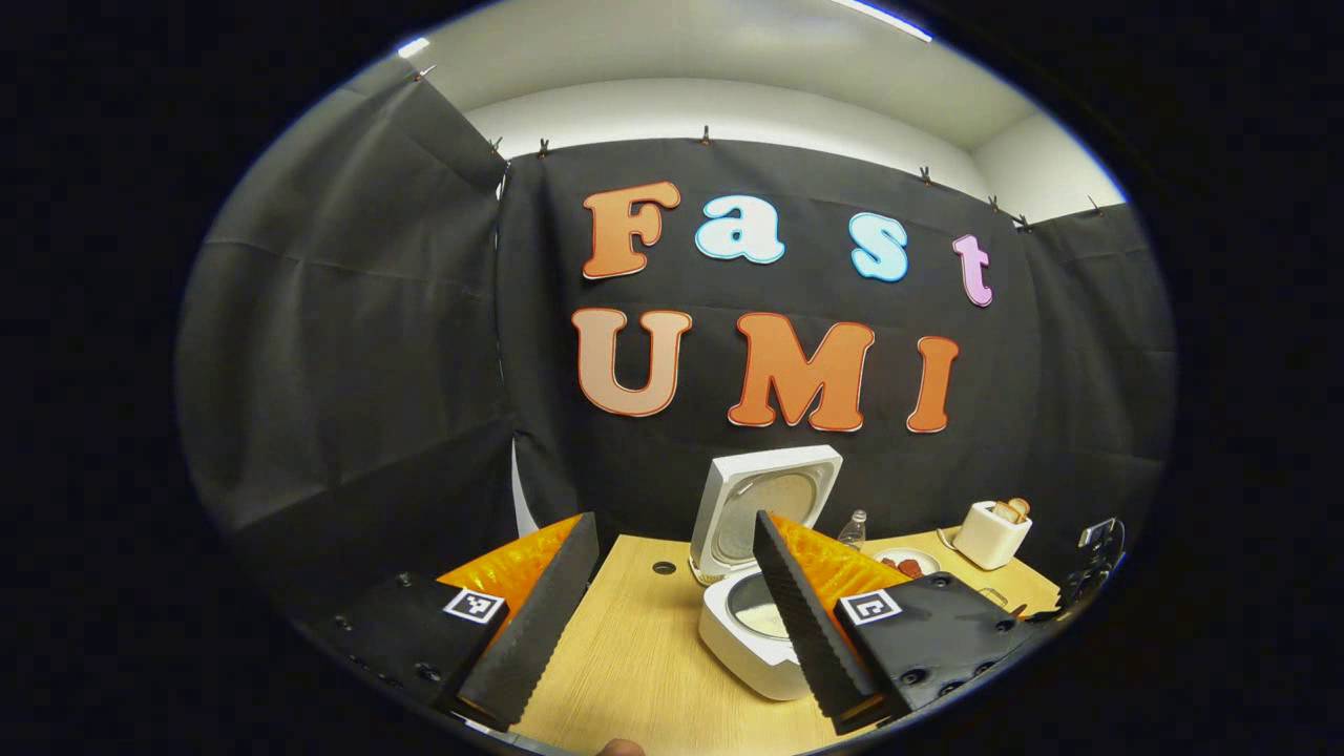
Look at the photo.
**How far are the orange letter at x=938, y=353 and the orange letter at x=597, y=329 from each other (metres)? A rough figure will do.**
0.94

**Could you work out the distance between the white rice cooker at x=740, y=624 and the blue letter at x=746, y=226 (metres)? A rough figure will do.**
0.93

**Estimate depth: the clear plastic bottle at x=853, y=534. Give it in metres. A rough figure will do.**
0.55

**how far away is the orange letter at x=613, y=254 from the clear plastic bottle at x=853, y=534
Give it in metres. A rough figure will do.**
0.94

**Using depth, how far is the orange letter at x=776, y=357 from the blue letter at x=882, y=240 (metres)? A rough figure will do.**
0.50

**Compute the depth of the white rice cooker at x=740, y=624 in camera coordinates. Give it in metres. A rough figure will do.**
0.33

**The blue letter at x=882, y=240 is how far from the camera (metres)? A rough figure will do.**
0.71

